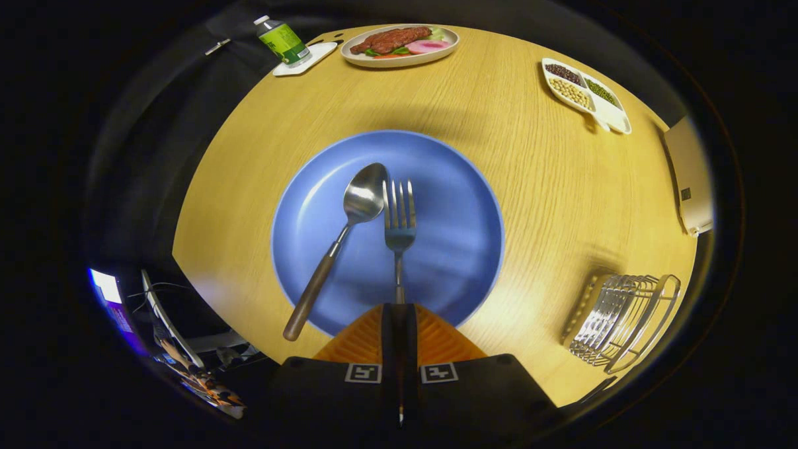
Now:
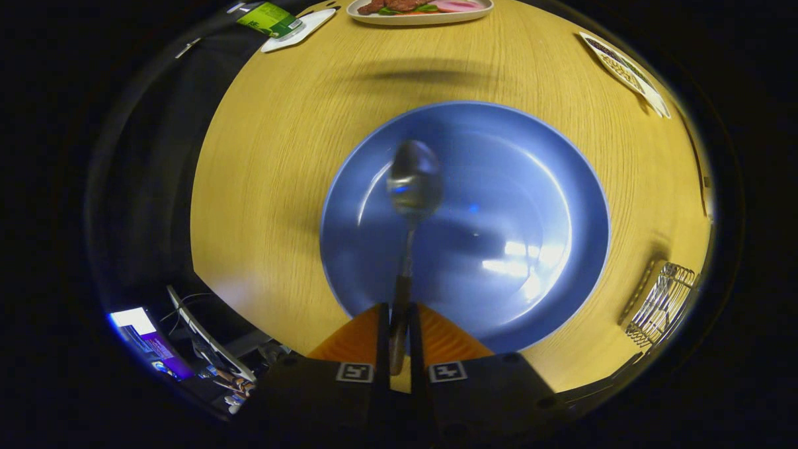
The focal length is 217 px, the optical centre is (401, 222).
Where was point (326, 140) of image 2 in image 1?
[298, 157]
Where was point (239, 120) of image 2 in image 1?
[243, 132]
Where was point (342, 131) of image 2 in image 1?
[310, 151]
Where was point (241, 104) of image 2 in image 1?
[247, 119]
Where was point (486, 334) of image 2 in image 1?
hidden
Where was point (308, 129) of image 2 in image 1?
[288, 147]
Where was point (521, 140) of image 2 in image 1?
[429, 159]
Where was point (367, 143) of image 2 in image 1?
[316, 158]
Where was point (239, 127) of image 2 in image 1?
[241, 138]
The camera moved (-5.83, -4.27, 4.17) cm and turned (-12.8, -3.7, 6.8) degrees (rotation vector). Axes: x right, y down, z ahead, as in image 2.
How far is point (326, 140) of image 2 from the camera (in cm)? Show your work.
Match in image 1: (298, 157)
Lens distortion: too large to triangulate
Depth ~ 18.0 cm
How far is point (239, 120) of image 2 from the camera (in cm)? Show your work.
Match in image 1: (243, 132)
Lens distortion: too large to triangulate
Depth ~ 21.9 cm
